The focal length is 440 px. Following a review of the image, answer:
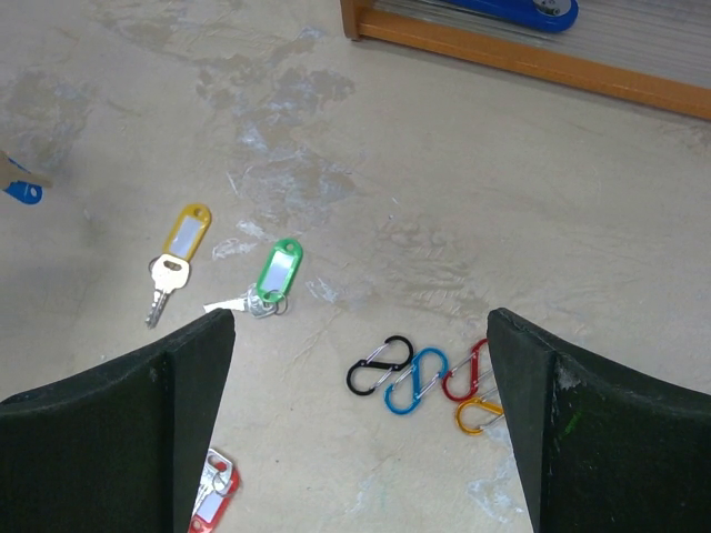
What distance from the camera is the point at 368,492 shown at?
28.3 cm

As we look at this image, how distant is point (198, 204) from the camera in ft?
1.06

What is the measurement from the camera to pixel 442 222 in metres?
0.32

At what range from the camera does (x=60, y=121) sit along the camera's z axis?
348mm

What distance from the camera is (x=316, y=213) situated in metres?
0.32

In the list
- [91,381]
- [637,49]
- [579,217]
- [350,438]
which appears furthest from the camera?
[637,49]

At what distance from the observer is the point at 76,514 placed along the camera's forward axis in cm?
7.1

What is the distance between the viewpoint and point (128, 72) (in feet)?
1.16

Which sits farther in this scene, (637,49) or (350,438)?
(637,49)

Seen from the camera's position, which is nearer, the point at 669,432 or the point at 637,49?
the point at 669,432

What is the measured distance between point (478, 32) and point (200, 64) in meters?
0.22

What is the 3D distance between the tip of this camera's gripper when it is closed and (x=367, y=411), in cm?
16.3

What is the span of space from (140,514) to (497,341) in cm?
10.7

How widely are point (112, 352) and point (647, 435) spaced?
331 mm

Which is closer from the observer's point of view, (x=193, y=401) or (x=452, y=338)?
(x=193, y=401)

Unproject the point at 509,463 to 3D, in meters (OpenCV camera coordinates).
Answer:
(0.095, 0.124, 0.281)

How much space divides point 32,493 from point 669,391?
0.342 ft

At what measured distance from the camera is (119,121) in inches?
13.58

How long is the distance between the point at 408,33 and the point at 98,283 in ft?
0.97

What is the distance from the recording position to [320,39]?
1.150 ft

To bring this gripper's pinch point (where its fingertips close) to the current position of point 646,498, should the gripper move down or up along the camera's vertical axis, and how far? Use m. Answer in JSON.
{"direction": "down", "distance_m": 0.020}

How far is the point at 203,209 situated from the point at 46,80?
0.18m

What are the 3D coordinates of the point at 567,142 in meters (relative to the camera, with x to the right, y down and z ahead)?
(0.152, -0.097, 0.323)

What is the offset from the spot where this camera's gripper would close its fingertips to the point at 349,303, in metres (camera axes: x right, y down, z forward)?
(-0.008, 0.006, 0.158)

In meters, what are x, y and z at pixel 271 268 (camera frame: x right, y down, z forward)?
(-0.065, -0.003, 0.314)

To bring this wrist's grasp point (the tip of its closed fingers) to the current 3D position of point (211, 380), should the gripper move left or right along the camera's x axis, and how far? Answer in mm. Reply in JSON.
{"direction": "left", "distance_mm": 43}

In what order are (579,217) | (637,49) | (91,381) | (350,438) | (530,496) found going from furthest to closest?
(637,49)
(579,217)
(350,438)
(530,496)
(91,381)
